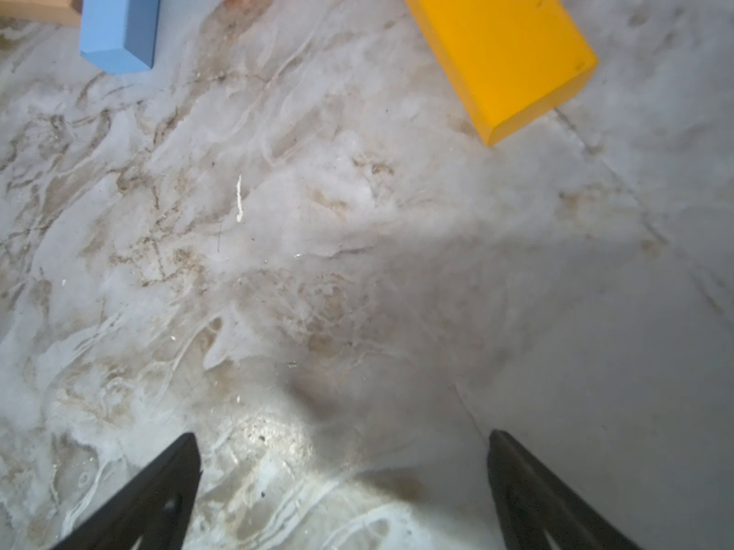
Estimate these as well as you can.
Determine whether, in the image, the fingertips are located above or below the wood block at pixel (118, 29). Below
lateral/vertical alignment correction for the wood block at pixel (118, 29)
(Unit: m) 0.100 left; 0.116 up
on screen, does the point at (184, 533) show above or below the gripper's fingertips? Below
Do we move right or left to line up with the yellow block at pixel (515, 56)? right
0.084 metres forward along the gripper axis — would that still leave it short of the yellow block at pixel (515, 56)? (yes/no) No
